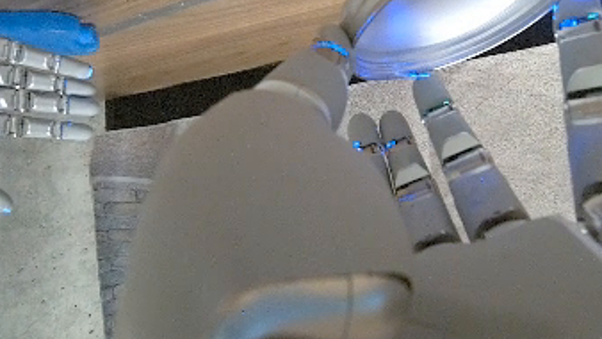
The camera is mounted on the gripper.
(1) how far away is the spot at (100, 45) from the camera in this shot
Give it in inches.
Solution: I'd say 22.4 in.
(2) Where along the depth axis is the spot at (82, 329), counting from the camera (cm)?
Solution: It's roughly 93.9 cm from the lens.
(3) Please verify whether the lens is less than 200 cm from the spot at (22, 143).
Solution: Yes.
